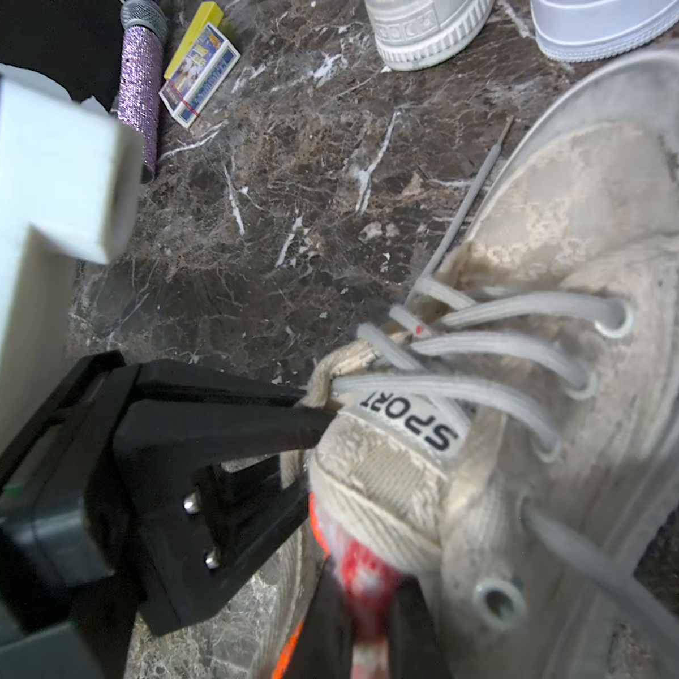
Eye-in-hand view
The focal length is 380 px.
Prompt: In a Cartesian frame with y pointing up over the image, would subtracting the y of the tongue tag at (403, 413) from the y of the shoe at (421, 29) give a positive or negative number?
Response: Positive

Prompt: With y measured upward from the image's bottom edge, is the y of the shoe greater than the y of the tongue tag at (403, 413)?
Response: Yes

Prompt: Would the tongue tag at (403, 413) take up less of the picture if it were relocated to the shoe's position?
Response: Yes

